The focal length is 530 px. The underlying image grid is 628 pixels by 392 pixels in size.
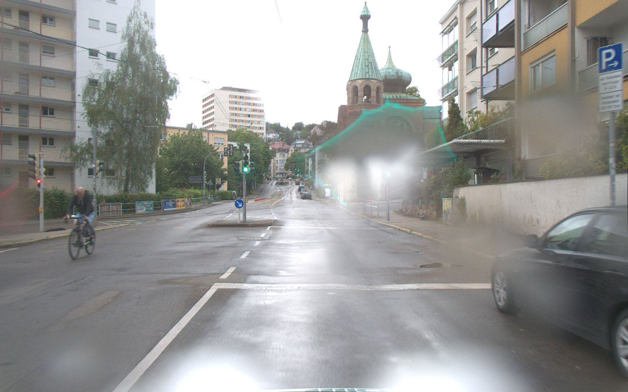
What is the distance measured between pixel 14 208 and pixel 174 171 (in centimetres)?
4031

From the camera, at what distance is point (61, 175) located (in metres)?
50.7

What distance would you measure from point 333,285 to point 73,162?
48.3 meters

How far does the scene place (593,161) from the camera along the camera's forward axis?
1356cm

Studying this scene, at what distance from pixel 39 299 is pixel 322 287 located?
407 cm

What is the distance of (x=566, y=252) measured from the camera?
18.0 feet

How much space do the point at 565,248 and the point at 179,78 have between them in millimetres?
47341

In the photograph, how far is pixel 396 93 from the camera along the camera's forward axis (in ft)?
254

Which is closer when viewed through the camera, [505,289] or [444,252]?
[505,289]

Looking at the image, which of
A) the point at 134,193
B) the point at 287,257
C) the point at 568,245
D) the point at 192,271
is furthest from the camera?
the point at 134,193

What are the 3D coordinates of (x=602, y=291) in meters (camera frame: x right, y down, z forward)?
(2.59, 0.86, 4.82)

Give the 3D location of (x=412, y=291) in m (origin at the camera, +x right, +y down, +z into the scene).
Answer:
(1.46, 1.46, 8.22)

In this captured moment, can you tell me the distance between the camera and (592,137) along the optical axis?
1378 centimetres

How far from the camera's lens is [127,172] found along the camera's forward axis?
160 feet

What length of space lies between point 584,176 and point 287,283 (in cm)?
904

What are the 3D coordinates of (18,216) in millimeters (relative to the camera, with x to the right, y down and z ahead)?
(-21763, 1656, 38278)

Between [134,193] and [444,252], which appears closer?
[444,252]

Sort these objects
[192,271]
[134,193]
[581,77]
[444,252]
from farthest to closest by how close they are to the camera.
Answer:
[134,193] → [581,77] → [444,252] → [192,271]

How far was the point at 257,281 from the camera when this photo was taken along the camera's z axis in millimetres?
8863

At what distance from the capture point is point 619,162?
12.6 m

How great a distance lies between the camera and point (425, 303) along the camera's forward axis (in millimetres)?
7031

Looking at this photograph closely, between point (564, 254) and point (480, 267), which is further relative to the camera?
point (480, 267)

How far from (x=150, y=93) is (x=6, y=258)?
1427 inches
